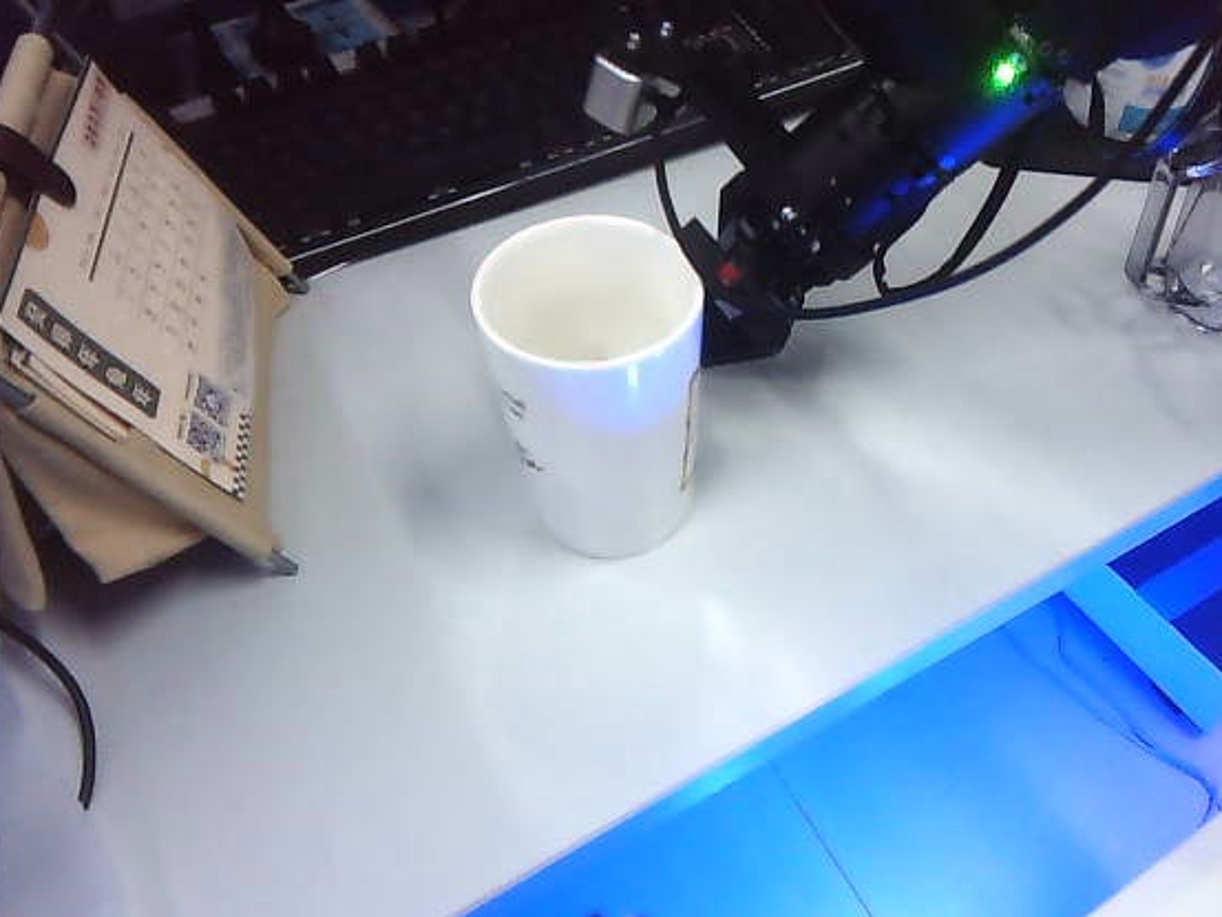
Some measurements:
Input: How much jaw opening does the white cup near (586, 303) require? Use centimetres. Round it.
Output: 8
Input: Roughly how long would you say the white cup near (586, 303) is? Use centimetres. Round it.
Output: 14
